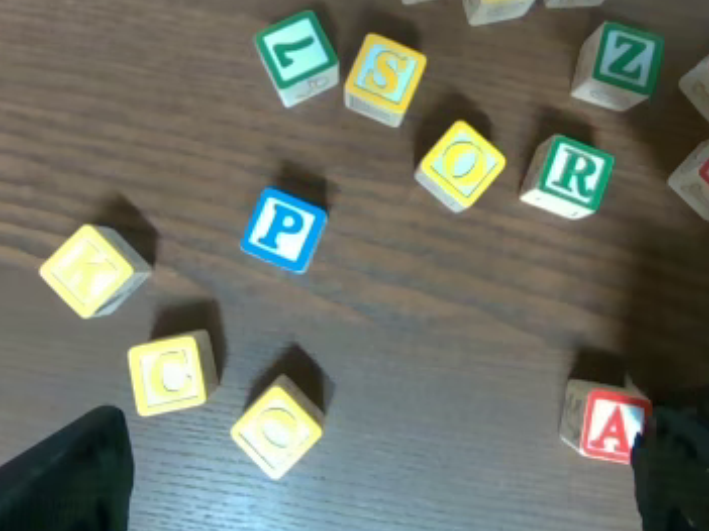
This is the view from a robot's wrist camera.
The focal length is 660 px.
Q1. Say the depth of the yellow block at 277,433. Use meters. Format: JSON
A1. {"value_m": 0.283}

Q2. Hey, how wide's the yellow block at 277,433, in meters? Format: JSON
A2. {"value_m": 0.033}

